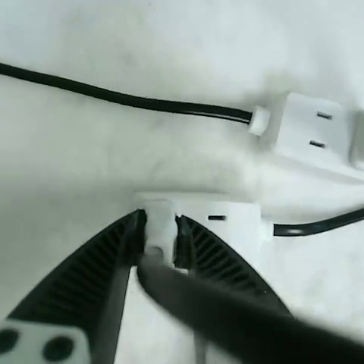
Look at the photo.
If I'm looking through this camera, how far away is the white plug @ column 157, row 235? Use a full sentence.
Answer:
Judging by eye, the white plug @ column 157, row 235 is 5 inches from the camera.
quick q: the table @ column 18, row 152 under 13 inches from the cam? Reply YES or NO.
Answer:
YES
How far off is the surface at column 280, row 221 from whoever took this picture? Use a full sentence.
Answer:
The surface at column 280, row 221 has a depth from the camera of 6 inches.
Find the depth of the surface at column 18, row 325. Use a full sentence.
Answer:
In this image, the depth of the surface at column 18, row 325 is roughly 3 inches.
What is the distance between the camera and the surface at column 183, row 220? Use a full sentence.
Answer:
In this image, the depth of the surface at column 183, row 220 is roughly 5 inches.
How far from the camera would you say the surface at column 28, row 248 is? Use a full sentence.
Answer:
The surface at column 28, row 248 has a depth from the camera of 5 inches.
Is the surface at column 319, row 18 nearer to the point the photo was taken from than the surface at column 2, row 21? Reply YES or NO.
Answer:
NO
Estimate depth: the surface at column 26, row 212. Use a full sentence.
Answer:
The surface at column 26, row 212 has a depth from the camera of 5 inches.
